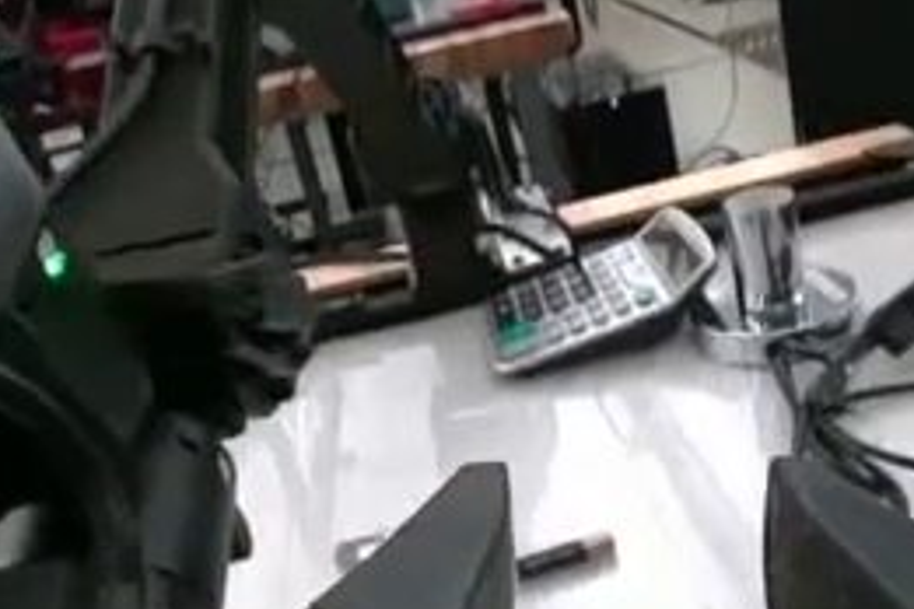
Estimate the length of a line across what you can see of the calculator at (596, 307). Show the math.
Real size: about 14.4 cm
Endpoints: (490, 359), (713, 250)
Size in pixels = sqrt((713 - 490)^2 + (359 - 250)^2) = 248 px
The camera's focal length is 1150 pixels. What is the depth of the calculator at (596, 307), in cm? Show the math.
Depth = focal length * real size / size in pixels = 1150 * 14.4 / 248 = 66.8 cm
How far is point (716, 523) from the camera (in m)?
0.49
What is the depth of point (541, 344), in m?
0.66
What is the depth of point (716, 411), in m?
0.57
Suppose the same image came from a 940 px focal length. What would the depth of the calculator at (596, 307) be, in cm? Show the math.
Depth = focal length * real size / size in pixels = 940 * 14.4 / 248 = 54.6 cm
